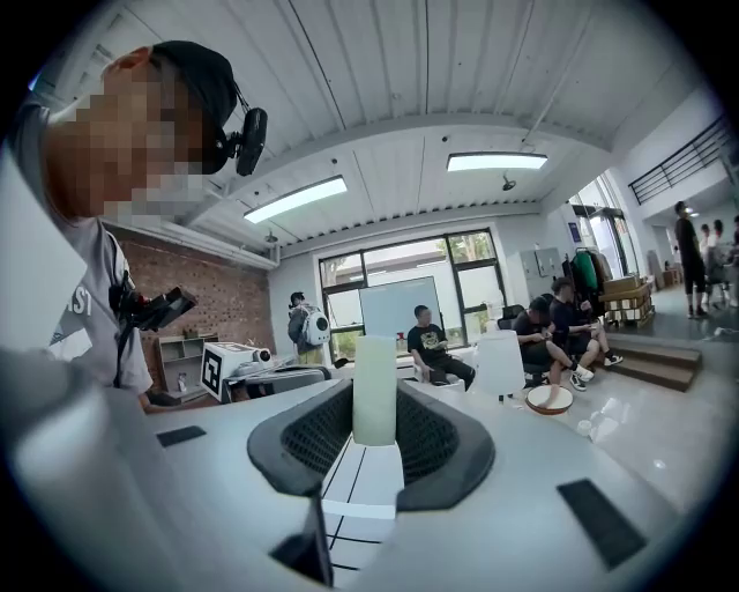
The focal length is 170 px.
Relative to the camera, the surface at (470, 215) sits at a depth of 275.0 centimeters.
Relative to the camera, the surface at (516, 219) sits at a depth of 269.3 centimeters.
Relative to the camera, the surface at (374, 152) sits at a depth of 150.9 centimeters.
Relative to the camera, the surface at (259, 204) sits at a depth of 192.2 centimeters.
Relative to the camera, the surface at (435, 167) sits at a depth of 178.6 centimeters.
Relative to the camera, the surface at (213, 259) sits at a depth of 217.6 centimeters.
